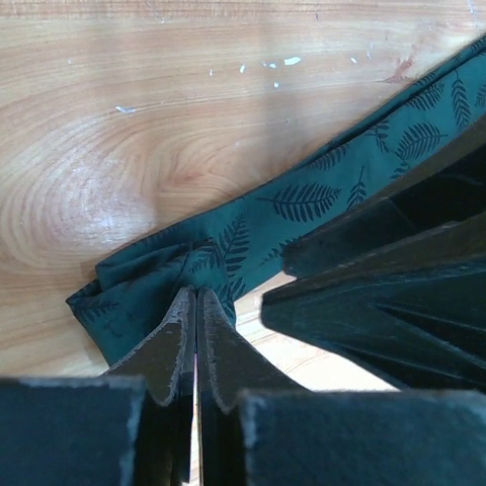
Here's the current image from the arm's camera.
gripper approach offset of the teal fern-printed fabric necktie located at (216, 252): 2 centimetres
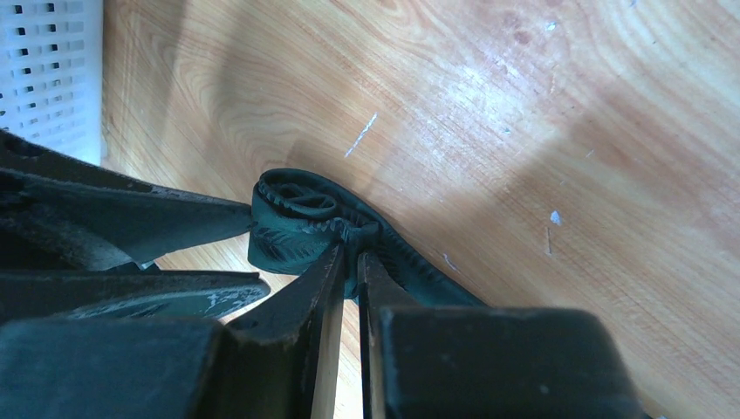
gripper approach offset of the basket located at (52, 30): 10 centimetres
